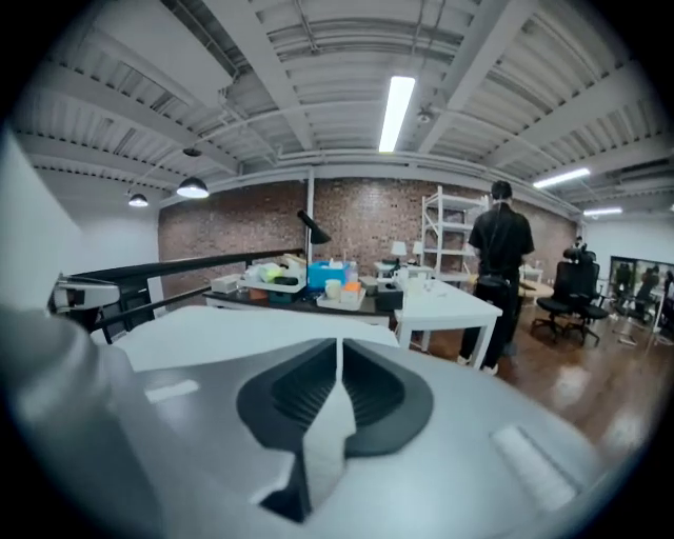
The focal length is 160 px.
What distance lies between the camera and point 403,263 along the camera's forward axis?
2499 millimetres

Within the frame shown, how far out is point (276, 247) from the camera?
3116 millimetres

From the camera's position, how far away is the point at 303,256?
9.990 feet

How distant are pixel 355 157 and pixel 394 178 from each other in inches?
33.73

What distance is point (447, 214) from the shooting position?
2638 millimetres

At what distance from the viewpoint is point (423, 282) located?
108.5 cm

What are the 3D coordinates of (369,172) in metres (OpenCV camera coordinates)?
(0.561, -1.700, 2.731)

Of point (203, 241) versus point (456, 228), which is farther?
point (203, 241)

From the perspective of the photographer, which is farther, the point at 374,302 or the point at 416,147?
the point at 416,147

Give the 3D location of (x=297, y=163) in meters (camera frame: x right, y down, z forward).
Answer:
(-0.828, -1.957, 2.802)

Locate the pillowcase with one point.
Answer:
[237, 332]

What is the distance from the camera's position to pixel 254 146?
2.091 m

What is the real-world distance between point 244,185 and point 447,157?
405.1 cm

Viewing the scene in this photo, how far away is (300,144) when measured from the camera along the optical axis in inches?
100.14

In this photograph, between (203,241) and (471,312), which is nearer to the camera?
(471,312)

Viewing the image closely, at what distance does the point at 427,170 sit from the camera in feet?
8.473

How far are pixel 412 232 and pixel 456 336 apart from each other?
1.883m

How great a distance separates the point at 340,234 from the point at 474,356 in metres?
2.610
